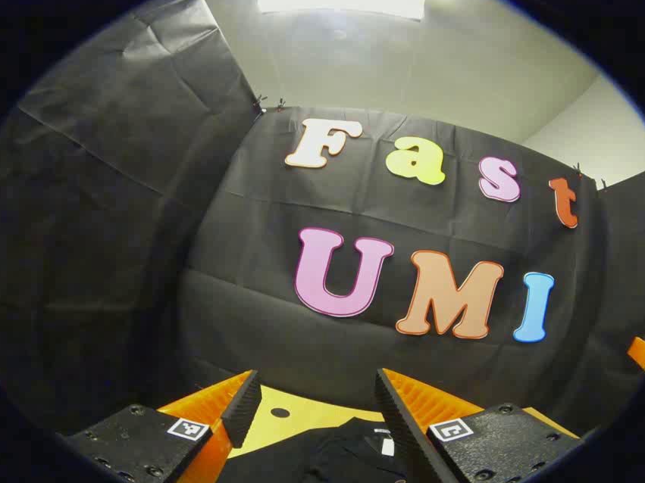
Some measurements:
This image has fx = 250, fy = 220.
Operator: Measure how far the spot at pixel <178, 382> and the bench at <306, 416> are from each other. Roughly is fine.
Robot: about 0.52 m
Operator: Need to know the nearer one: the bench at <306, 416> or the spot at pixel <471, 357>.
Robot: the bench at <306, 416>
Operator: From where this photo was taken, how far away is the spot at pixel <154, 400>? Roughly is fine.
Robot: about 0.49 m
Operator: distance camera the spot at pixel <131, 178>
Roughly is fine.
Robot: about 0.46 m
